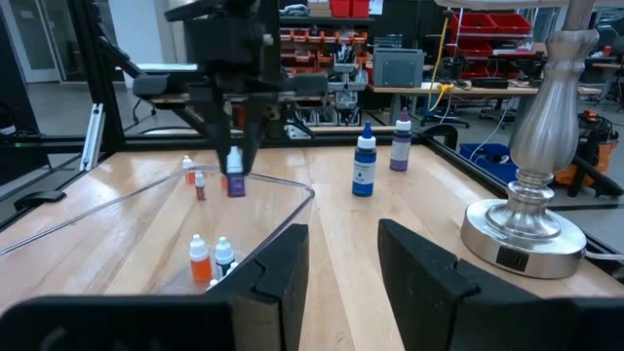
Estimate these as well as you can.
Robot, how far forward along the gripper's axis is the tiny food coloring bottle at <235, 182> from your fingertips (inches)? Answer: 7.0 in in the pointing direction.
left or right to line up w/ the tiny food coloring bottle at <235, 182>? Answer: The answer is left.
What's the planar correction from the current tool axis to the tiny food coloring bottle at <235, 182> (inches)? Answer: Go 3.3 in left and 2.1 in down.
